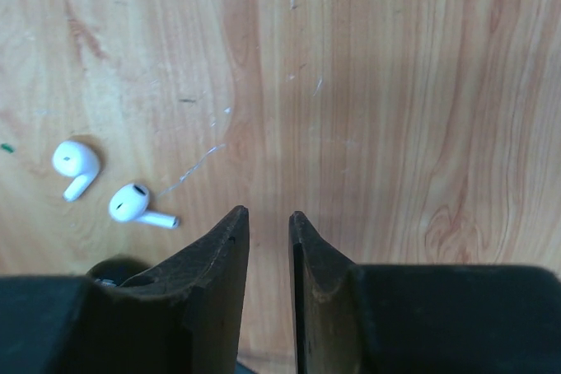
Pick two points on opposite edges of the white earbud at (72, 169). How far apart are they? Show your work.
Physical span: about 2.0 cm
Opposite edges: (53, 153), (89, 184)
Span in the image = sqrt((89 - 53)^2 + (184 - 153)^2) = 48 px
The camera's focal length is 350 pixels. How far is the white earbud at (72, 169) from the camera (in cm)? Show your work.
Distance = focal length * physical span / span in the image = 350 * 2.0 / 48 = 14.6 cm
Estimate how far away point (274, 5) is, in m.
0.135
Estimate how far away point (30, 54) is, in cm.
14.3
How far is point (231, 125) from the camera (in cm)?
15.5
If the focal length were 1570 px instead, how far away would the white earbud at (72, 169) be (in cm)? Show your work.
Distance = focal length * physical span / span in the image = 1570 * 2.0 / 48 = 65.4 cm
